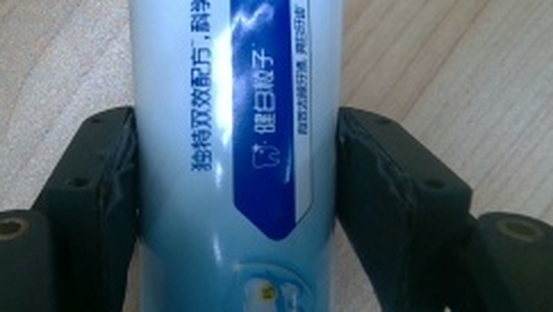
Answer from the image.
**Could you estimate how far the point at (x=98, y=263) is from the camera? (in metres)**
0.070 m

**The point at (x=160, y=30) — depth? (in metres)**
0.083 m

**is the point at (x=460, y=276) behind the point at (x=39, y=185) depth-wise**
No

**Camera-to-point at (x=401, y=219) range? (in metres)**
0.076 m

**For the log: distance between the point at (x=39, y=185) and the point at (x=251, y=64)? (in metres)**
0.061 m

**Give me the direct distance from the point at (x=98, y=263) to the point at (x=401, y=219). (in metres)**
0.045 m

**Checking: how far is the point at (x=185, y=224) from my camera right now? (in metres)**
0.083 m

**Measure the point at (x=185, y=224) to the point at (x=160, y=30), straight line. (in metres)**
0.034 m

